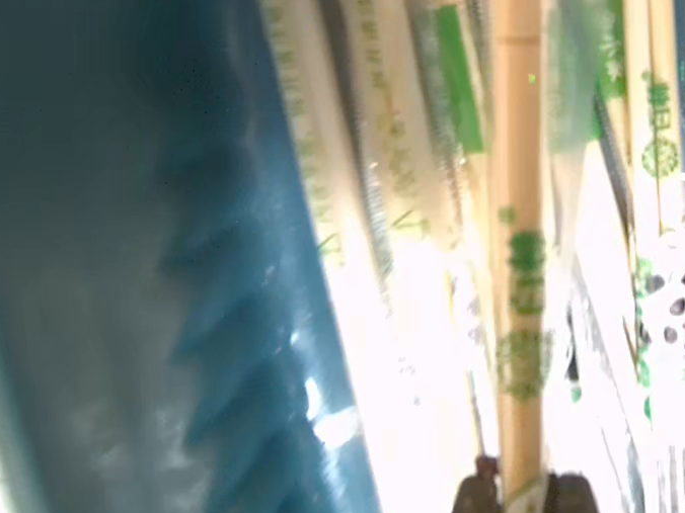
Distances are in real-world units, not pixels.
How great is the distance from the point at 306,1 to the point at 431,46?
0.082 feet

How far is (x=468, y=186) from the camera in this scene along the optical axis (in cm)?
13.7

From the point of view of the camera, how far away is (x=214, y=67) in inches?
5.36

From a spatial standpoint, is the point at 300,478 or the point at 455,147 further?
the point at 300,478

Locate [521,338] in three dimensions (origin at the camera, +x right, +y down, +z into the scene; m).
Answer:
(0.021, 0.009, 0.081)

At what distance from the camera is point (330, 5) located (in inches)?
5.17

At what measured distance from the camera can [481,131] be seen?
0.131m

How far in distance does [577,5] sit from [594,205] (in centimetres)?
3.9

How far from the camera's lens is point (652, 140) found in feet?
0.410

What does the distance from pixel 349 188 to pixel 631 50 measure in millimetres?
63

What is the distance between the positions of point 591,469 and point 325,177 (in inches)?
3.38

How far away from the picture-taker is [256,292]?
0.497 feet

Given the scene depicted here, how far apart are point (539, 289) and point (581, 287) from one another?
6.8cm

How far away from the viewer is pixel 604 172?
0.130m

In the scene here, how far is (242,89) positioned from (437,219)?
46 millimetres

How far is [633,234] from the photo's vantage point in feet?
0.437

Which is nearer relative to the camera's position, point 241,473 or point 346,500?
point 241,473

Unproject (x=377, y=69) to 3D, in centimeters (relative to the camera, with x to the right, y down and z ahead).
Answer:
(0.7, -3.4, 13.3)

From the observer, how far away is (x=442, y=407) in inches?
6.25

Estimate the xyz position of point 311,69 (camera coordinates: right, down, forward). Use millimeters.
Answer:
(-6, -35, 136)
